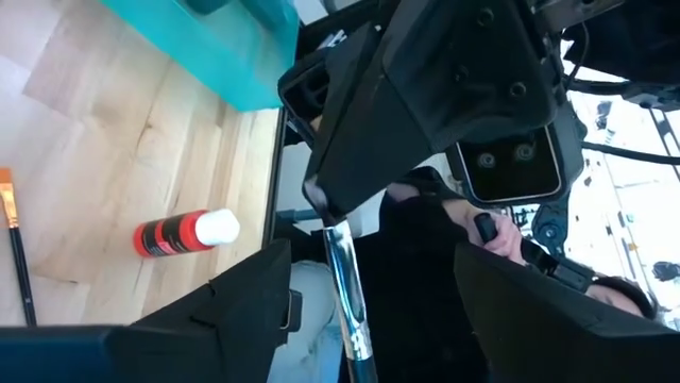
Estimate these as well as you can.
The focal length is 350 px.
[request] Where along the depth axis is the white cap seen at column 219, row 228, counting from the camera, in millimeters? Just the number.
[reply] 266
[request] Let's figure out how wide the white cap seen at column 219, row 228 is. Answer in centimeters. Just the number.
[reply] 3.2
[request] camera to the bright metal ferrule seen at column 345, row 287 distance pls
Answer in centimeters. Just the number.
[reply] 10.0
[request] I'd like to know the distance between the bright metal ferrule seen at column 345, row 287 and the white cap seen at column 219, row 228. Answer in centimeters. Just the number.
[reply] 19.2
